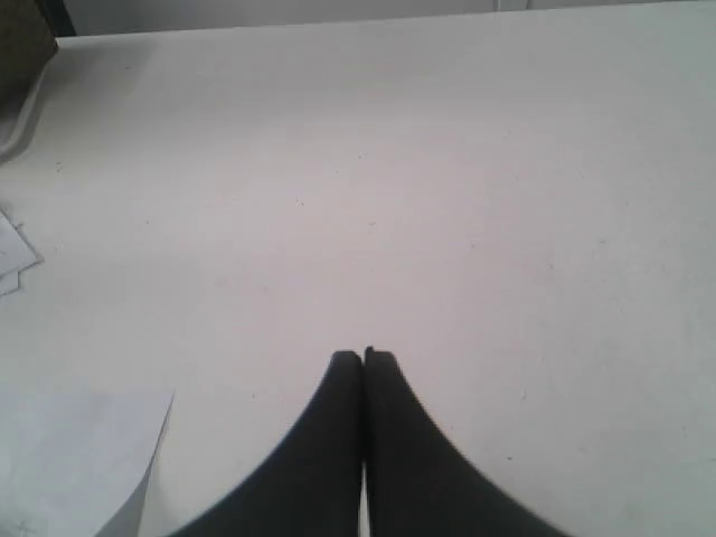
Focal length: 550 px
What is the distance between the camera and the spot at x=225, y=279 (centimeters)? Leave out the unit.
35.5
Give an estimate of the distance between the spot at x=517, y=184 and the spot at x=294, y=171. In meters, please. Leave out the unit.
0.174
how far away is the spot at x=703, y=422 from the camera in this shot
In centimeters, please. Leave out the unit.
26.3
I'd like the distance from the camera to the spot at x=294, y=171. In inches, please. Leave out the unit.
17.5
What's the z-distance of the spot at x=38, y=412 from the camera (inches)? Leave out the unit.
11.4
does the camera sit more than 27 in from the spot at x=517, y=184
no
